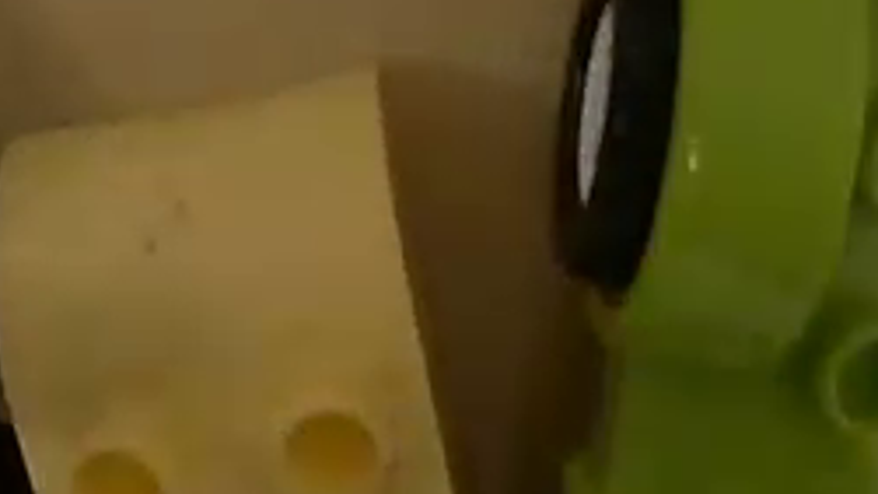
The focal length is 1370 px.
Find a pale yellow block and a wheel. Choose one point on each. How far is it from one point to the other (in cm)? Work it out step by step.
Pale yellow block: at (215, 373), depth: about 10.5 cm
Wheel: at (620, 96), depth: about 9.2 cm
Difference in the image plane: about 3.5 cm
Depth difference = 10.5 - 9.2 = 1.3 cm
Straight-line distance = sqrt(difference in the image plane^2 + depth difference^2) = sqrt(3.5^2 + 1.3^2) = 3.7 cm
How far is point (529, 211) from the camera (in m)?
0.121
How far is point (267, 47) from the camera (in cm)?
11.8
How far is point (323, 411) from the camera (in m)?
0.103
